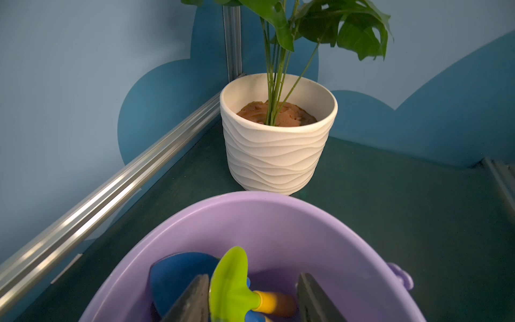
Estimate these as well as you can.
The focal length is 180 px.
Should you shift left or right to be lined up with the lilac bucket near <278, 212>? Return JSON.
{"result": "right"}
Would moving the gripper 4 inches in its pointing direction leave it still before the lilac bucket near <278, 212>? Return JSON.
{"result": false}
